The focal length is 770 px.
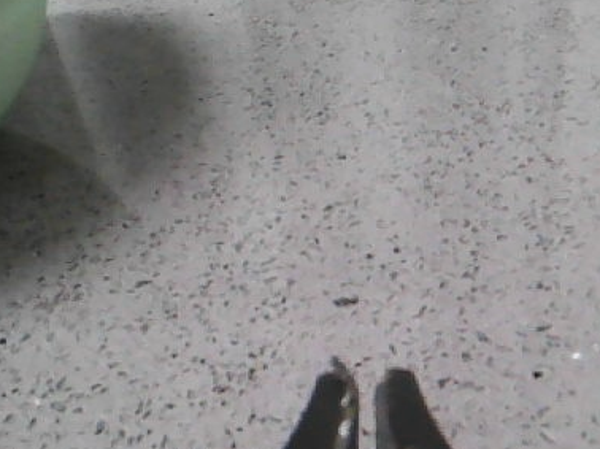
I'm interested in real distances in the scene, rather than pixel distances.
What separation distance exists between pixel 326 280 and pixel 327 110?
0.088 m

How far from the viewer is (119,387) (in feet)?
0.589

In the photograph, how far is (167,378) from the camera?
0.589 feet

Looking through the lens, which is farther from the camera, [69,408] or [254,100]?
[254,100]

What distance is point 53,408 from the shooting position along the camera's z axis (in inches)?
6.99

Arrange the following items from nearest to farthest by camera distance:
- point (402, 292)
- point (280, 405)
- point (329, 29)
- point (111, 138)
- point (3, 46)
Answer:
point (280, 405) → point (402, 292) → point (3, 46) → point (111, 138) → point (329, 29)

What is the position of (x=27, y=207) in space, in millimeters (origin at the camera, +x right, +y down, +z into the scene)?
(-82, -5, 243)

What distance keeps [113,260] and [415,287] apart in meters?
0.083

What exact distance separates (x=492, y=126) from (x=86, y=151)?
13.5cm

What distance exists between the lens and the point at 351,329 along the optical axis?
184mm

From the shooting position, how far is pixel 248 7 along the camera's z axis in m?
0.352

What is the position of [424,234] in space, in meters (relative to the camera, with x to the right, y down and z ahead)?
(0.034, 0.003, 0.208)

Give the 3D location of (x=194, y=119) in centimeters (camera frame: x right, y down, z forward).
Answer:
(-3.7, -3.7, 27.5)

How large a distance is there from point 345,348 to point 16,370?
0.253 feet

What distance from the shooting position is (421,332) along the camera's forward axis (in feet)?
0.589

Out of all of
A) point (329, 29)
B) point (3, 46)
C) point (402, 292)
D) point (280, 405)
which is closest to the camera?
point (280, 405)

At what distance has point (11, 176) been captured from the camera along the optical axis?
0.258 metres

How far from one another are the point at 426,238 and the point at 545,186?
0.041m

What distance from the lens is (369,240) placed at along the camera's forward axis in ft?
0.686

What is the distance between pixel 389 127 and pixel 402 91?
0.025 meters

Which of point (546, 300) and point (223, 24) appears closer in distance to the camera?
point (546, 300)

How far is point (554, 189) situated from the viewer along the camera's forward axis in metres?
0.216

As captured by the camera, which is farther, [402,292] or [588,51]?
[588,51]
